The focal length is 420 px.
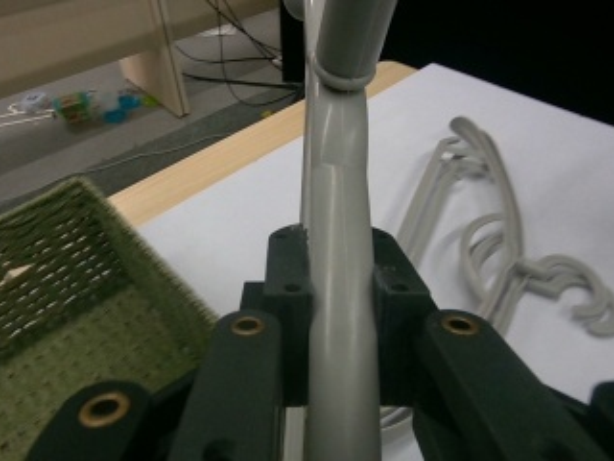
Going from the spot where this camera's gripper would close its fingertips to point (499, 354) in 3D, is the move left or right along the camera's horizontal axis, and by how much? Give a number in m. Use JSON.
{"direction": "right", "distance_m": 0.024}

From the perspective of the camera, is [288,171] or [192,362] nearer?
[192,362]

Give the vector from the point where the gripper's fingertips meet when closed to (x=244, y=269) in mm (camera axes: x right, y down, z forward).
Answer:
(-68, 32, 296)

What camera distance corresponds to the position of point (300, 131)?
0.61m

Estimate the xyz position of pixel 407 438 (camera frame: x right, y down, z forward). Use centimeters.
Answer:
(7.2, 15.0, 30.0)

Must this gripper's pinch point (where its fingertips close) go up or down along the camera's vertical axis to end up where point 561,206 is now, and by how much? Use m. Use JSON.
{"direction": "up", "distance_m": 0.033}

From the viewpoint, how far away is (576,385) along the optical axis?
1.084 ft

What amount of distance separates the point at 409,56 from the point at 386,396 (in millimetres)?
1400

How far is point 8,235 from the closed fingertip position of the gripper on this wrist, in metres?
0.30

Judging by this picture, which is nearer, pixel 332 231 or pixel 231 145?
pixel 332 231

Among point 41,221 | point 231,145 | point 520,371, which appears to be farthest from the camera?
point 231,145

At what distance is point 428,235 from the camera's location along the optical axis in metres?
0.44

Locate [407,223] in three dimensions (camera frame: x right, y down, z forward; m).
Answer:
(0.109, -0.007, 0.454)

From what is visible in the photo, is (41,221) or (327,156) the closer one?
(327,156)

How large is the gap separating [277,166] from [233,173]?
6.3cm

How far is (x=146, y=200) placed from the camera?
1.657 ft

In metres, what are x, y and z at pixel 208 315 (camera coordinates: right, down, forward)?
(-0.058, 0.050, 0.240)

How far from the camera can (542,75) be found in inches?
39.70

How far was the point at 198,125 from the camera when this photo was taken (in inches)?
71.80

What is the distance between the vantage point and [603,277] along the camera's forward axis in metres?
0.40

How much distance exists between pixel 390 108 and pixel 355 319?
1.908 ft

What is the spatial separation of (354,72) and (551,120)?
1.945 feet

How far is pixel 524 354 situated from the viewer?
1.142ft

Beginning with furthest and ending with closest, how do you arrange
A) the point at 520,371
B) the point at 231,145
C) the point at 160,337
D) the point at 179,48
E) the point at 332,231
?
the point at 179,48 → the point at 231,145 → the point at 160,337 → the point at 332,231 → the point at 520,371

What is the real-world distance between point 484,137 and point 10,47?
155.1 centimetres

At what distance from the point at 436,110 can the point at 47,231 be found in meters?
0.52

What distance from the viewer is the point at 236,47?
227.2cm
